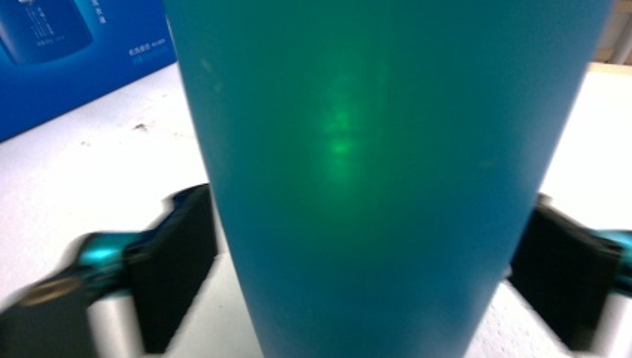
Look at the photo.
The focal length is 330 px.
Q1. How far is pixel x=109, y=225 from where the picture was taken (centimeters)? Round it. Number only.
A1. 19

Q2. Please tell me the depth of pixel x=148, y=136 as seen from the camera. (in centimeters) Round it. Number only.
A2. 26

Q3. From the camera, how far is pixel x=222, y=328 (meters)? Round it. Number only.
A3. 0.14

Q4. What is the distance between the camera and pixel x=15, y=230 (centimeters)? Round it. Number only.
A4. 19

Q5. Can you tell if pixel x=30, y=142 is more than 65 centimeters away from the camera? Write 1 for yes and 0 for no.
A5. 0

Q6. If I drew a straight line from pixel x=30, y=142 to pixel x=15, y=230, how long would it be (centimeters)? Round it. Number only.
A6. 11

